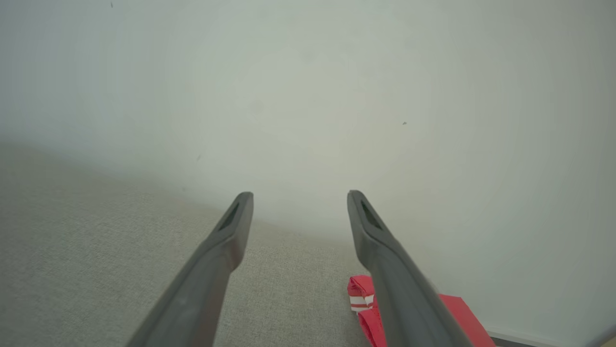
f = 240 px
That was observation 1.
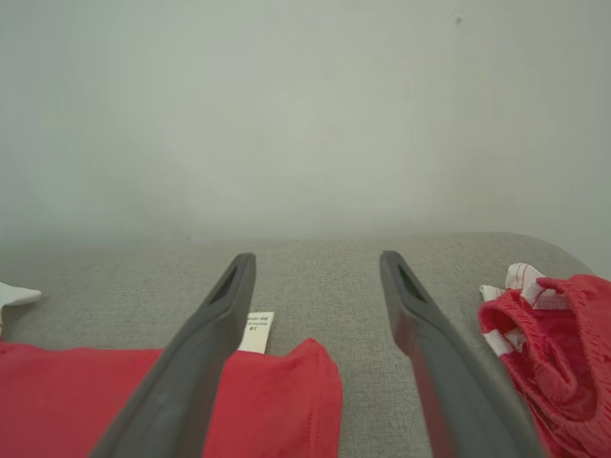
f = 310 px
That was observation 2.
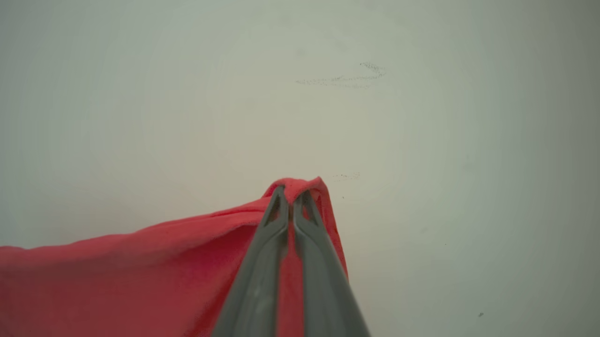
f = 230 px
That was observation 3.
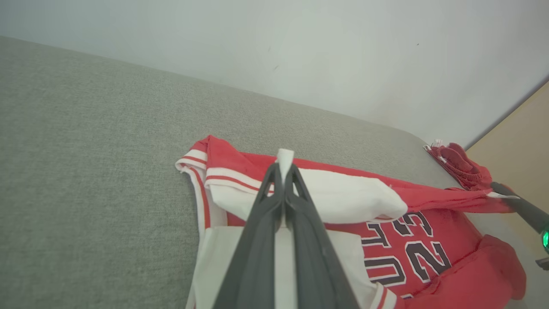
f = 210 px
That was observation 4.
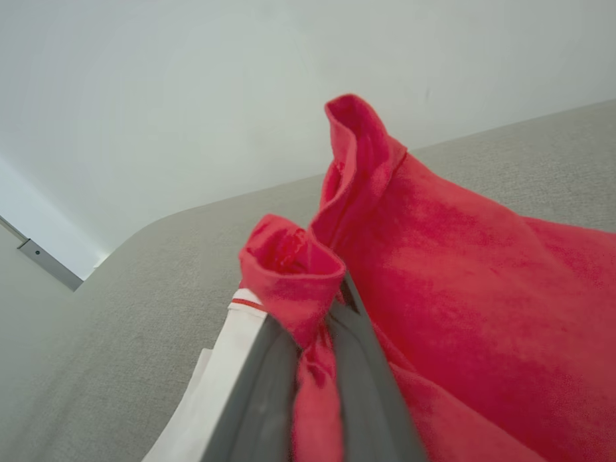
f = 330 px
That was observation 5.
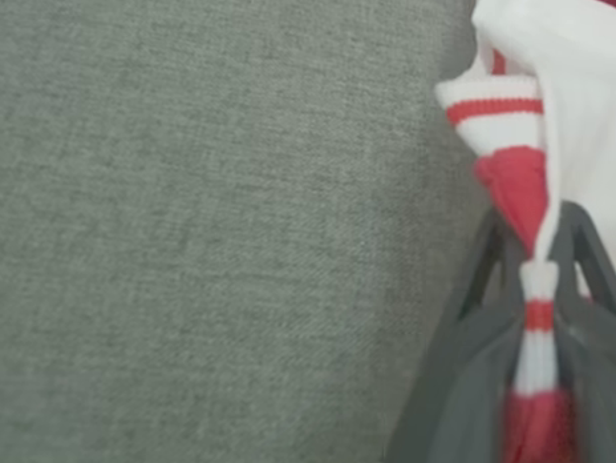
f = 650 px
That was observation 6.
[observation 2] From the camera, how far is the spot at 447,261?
0.306 m
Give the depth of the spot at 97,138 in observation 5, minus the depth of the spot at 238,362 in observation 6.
0.630 m
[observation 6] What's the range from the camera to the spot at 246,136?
0.155 m
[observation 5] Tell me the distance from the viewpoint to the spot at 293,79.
0.533 m
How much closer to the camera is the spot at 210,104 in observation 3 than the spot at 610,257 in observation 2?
0.168 m
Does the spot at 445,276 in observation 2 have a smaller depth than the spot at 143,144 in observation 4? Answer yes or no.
no
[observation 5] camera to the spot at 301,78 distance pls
0.528 m
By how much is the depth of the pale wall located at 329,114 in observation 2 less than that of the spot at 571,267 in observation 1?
0.103 m
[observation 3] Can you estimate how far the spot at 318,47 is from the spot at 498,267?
0.359 m
